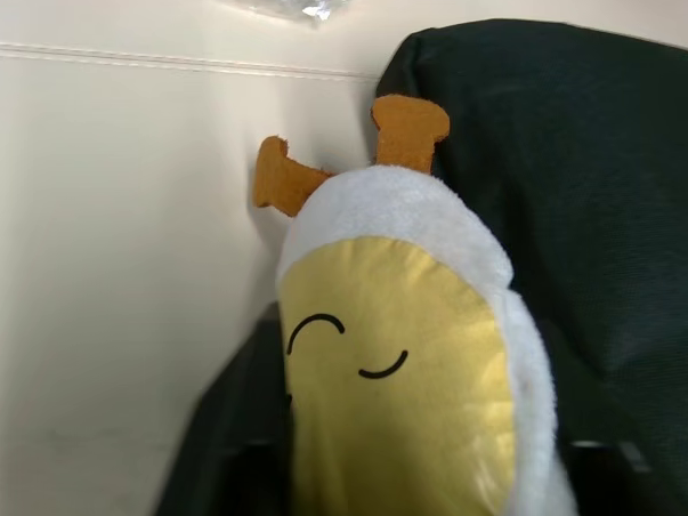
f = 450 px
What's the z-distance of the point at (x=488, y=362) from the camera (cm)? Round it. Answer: 6
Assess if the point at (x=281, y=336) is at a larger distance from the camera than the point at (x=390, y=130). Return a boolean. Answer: false
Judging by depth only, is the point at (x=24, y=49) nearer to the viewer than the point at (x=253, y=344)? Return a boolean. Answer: false
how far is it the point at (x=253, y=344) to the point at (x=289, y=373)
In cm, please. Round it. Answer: 1
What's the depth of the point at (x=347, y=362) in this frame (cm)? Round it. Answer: 6
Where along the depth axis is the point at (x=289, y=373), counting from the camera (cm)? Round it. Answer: 7
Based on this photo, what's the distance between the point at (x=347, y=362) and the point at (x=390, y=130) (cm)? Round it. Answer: 7
